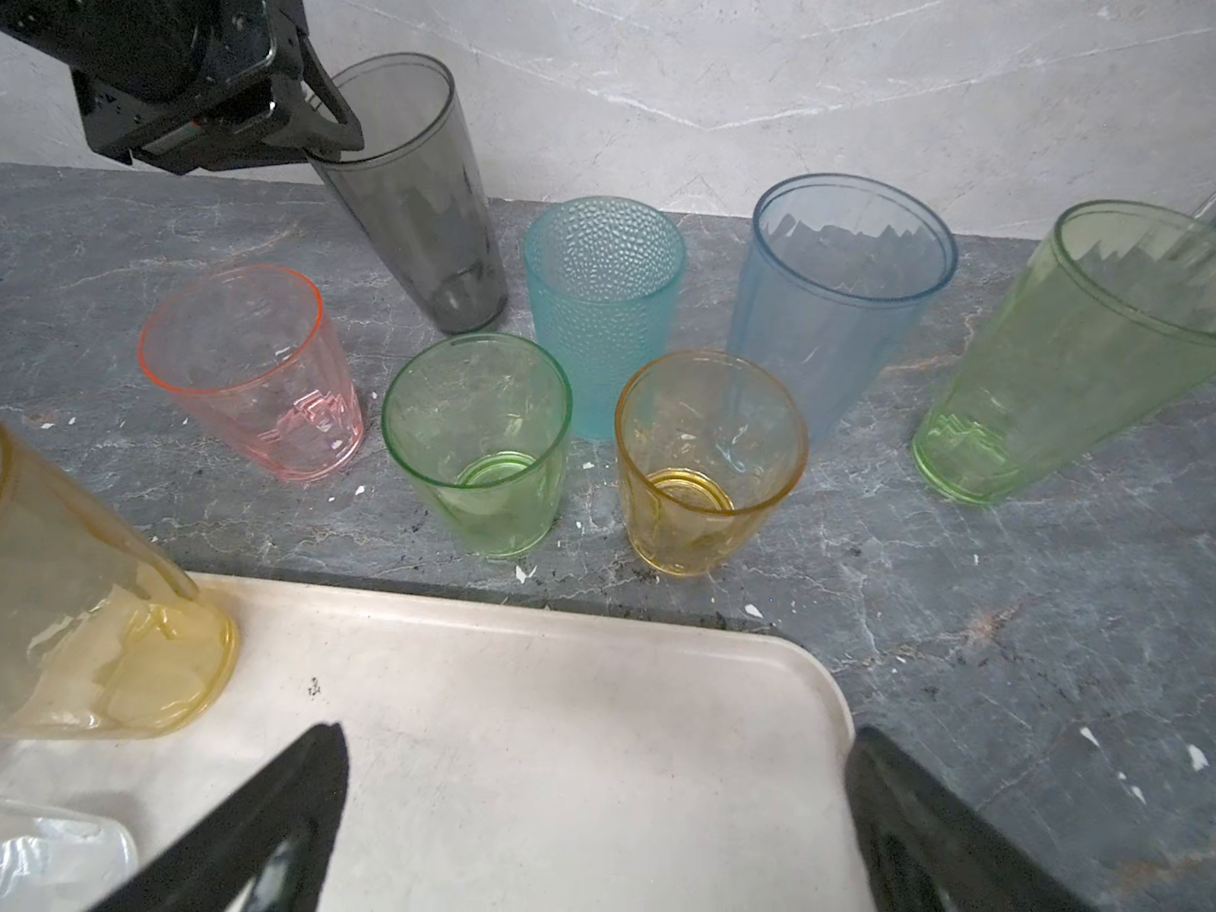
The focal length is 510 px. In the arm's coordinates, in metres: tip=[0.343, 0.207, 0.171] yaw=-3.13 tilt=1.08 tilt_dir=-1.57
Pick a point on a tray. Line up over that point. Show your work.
Tray: pixel (584, 761)
Going straight down, the gripper lands at: (598, 806)
Gap right in the image ≈ -0.007 m
Gap up in the image ≈ 0.016 m
Image right, in the arm's axes = (cos(yaw), sin(yaw)) = (cos(-3.13), sin(-3.13)) = (-1.000, -0.012)
Image up, in the arm's axes = (-sin(yaw), cos(yaw)) = (0.012, -1.000)
Move = gap right · image right + gap up · image up = -0.007 · (-1.000, -0.012) + 0.016 · (0.012, -1.000) = (0.007, -0.016) m
Goal = tip + move = (0.343, 0.207) + (0.007, -0.016) = (0.350, 0.191) m
Distance to move = √(0.007² + (-0.016)²) = 0.017 m
Lined up before the move (within 0.02 m)? 0.017 < 0.02, so yes
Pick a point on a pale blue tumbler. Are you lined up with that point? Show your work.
Pale blue tumbler: pixel (797, 321)
Going straight down, the gripper lands at: (598, 806)
Gap right in the image ≈ 0.080 m
Gap up in the image ≈ 0.152 m
Image right, in the arm's axes = (cos(yaw), sin(yaw)) = (cos(-3.13), sin(-3.13)) = (-1.000, -0.012)
Image up, in the arm's axes = (-sin(yaw), cos(yaw)) = (0.012, -1.000)
Move = gap right · image right + gap up · image up = 0.080 · (-1.000, -0.012) + 0.152 · (0.012, -1.000) = (-0.078, -0.153) m
Goal = tip + move = (0.343, 0.207) + (-0.078, -0.153) = (0.265, 0.054) m
Distance to move = √((-0.078)² + (-0.153)²) = 0.172 m
Lined up (within 0.02 m)? 0.172 ≥ 0.02, so no
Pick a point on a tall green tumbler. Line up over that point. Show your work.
Tall green tumbler: pixel (1122, 324)
Going straight down, the gripper lands at: (598, 806)
Gap right in the image ≈ 0.200 m
Gap up in the image ≈ 0.141 m
Image right, in the arm's axes = (cos(yaw), sin(yaw)) = (cos(-3.13), sin(-3.13)) = (-1.000, -0.012)
Image up, in the arm's axes = (-sin(yaw), cos(yaw)) = (0.012, -1.000)
Move = gap right · image right + gap up · image up = 0.200 · (-1.000, -0.012) + 0.141 · (0.012, -1.000) = (-0.198, -0.143) m
Goal = tip + move = (0.343, 0.207) + (-0.198, -0.143) = (0.145, 0.064) m
Distance to move = √((-0.198)² + (-0.143)²) = 0.244 m
Lined up before the move (within 0.02 m)? 0.244 ≥ 0.02, so no
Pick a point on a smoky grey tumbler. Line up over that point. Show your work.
Smoky grey tumbler: pixel (407, 185)
Going straight down, the gripper lands at: (598, 806)
Gap right in the image ≈ -0.102 m
Gap up in the image ≈ 0.244 m
Image right, in the arm's axes = (cos(yaw), sin(yaw)) = (cos(-3.13), sin(-3.13)) = (-1.000, -0.012)
Image up, in the arm's axes = (-sin(yaw), cos(yaw)) = (0.012, -1.000)
Move = gap right · image right + gap up · image up = -0.102 · (-1.000, -0.012) + 0.244 · (0.012, -1.000) = (0.105, -0.243) m
Goal = tip + move = (0.343, 0.207) + (0.105, -0.243) = (0.448, -0.036) m
Distance to move = √(0.105² + (-0.243)²) = 0.265 m
Lined up before the move (within 0.02 m)? 0.265 ≥ 0.02, so no
